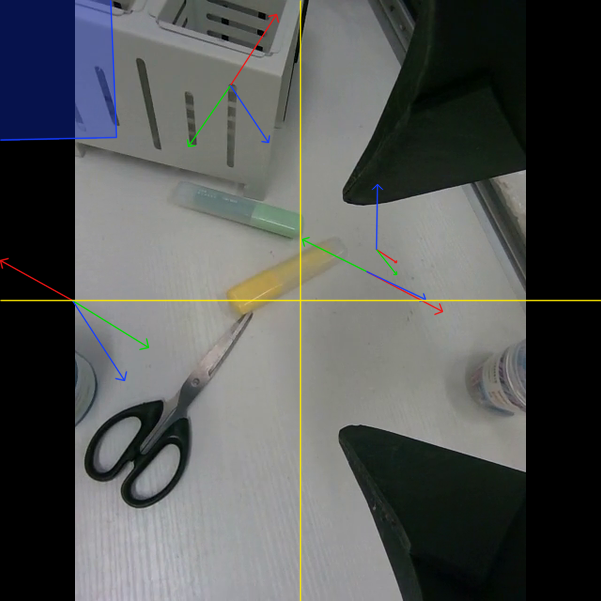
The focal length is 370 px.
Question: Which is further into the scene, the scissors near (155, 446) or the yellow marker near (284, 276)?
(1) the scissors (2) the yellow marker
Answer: 2

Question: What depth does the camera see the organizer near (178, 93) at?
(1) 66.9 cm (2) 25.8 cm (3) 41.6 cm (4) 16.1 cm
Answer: 2

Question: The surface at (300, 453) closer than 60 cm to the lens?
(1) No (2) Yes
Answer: 2

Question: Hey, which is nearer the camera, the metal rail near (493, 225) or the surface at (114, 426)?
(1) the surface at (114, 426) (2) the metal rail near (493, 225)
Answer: 1

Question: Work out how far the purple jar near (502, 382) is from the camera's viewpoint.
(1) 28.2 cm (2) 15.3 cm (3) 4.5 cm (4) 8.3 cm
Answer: 1

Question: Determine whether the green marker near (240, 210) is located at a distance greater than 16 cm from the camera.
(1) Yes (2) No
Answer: 1

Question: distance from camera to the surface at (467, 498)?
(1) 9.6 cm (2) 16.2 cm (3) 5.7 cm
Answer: 1

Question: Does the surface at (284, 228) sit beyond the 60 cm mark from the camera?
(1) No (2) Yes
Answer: 1

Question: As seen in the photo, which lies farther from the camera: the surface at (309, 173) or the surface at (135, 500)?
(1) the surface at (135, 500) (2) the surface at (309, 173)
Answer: 2

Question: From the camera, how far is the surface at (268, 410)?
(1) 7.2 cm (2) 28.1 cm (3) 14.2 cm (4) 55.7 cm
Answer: 2

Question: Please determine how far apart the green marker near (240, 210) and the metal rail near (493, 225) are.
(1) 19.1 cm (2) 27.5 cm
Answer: 2

